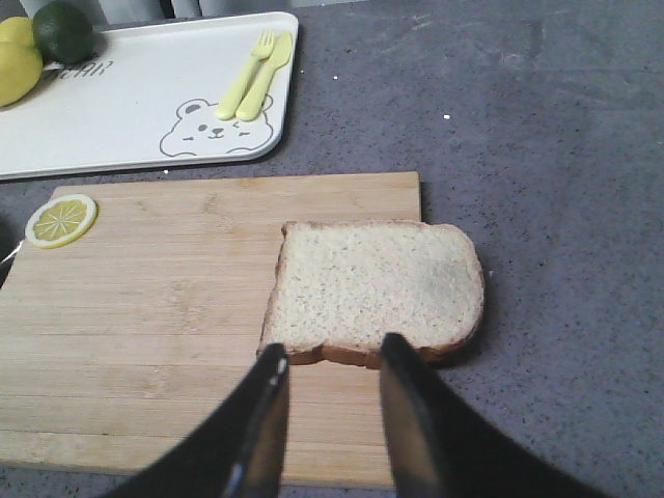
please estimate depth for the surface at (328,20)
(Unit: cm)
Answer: 63.2
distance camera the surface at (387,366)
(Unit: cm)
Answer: 10.2
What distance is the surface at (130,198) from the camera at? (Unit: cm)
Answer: 44.6
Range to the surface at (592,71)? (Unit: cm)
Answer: 48.8
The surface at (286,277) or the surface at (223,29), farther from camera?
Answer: surface at (223,29)
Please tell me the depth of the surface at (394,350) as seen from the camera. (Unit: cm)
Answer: 10.5
